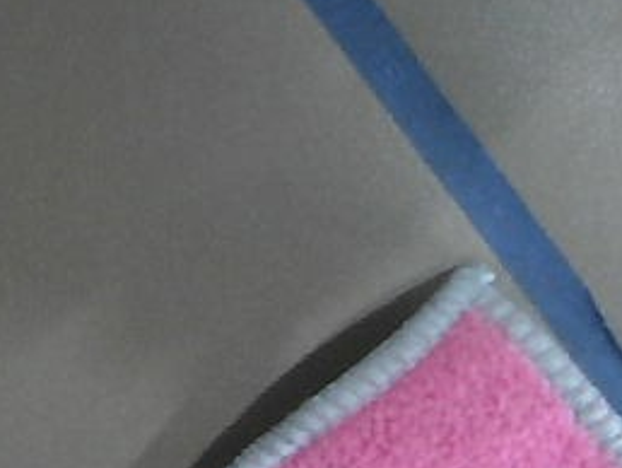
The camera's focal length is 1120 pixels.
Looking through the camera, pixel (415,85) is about 203mm away.
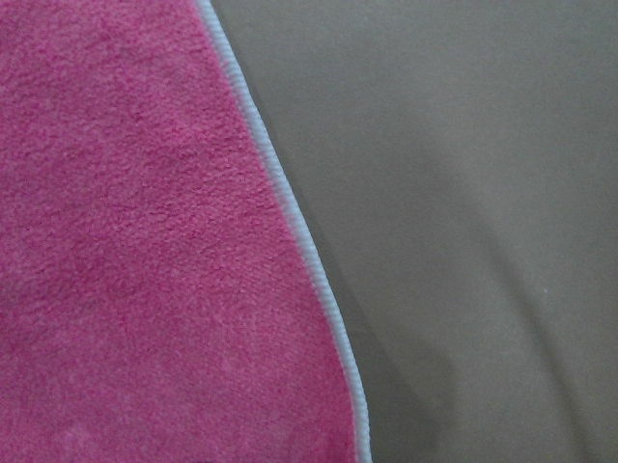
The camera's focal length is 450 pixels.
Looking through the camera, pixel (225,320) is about 175mm away.
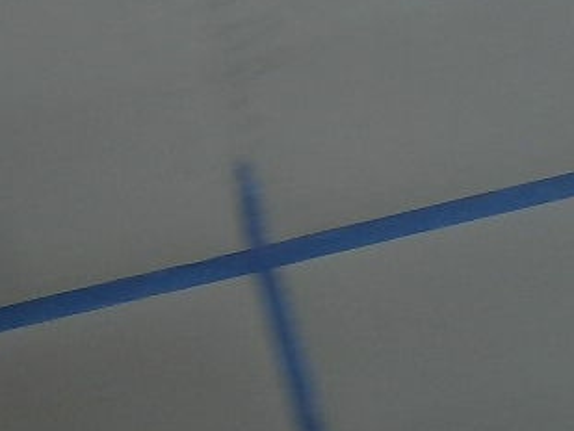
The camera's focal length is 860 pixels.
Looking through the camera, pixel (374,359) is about 362mm away.
